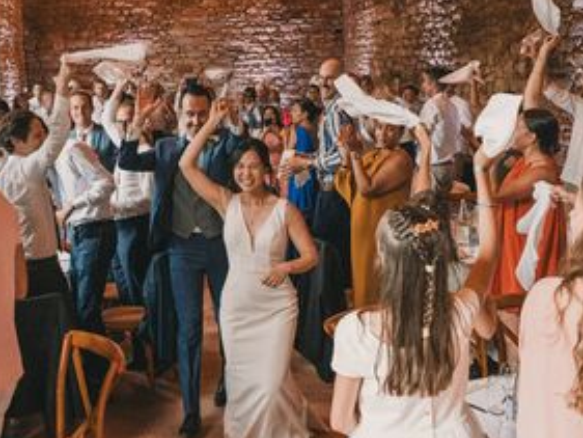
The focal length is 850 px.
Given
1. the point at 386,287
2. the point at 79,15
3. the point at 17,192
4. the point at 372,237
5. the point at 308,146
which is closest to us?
the point at 386,287

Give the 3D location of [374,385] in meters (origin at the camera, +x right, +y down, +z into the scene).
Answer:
(0.19, 0.37, 1.93)

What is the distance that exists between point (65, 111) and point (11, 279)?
126 centimetres

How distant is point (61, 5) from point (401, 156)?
1136 cm

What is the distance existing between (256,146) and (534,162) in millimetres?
1238

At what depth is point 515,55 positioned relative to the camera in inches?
309

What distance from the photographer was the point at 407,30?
1146cm

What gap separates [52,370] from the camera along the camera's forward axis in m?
3.57

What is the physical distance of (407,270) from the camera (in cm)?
184

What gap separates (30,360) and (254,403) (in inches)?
37.9

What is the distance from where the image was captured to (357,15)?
14080 mm

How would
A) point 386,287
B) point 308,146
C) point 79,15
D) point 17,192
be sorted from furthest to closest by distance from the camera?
point 79,15 > point 308,146 > point 17,192 > point 386,287

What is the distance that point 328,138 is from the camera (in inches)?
225

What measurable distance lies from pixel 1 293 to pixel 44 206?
1.36 metres

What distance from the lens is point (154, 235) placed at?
389cm

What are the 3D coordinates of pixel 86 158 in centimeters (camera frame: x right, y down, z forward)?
(-107, -32, 438)

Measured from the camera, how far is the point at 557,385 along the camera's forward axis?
1655 mm

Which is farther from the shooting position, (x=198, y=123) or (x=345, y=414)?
(x=198, y=123)

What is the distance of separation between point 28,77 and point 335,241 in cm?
1076

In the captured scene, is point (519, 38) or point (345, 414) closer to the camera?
point (345, 414)

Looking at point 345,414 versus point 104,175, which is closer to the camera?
point 345,414

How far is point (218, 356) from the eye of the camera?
499 cm

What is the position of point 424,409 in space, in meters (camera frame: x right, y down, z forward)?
(0.29, 0.42, 1.90)
